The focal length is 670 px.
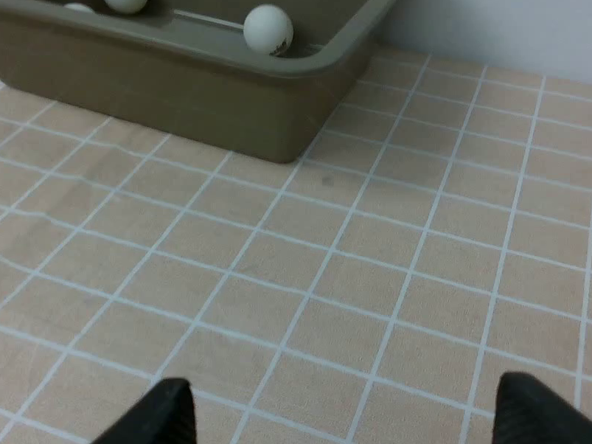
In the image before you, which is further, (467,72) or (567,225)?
(467,72)

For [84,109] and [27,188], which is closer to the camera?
[27,188]

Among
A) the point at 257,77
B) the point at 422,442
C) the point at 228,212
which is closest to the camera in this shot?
the point at 422,442

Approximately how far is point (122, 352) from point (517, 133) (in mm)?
321

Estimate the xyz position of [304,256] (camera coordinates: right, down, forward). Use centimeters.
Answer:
(0.5, 2.0, 38.7)

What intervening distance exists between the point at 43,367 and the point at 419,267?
0.673ft

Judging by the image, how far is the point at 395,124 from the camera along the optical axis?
1.621 ft

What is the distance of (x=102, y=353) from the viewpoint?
33.3 centimetres

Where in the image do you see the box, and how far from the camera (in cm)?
(148, 77), 43.4 cm

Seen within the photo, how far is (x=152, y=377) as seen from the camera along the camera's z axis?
322mm

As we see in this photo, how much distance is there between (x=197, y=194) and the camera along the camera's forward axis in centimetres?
42.8

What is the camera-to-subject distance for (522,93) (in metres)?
0.533

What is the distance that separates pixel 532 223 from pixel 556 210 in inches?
0.89

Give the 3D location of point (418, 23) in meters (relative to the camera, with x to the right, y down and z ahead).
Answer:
(0.104, -0.169, 0.573)

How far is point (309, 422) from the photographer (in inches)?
12.00

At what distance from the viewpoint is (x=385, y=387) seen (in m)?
0.320

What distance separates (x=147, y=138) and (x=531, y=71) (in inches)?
12.60

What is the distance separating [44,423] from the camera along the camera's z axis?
0.304 metres
